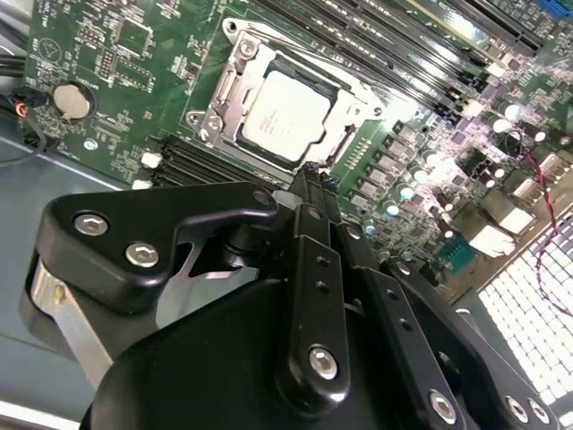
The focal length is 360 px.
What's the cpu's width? 4.3 centimeters
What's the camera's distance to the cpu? 20.2 centimeters
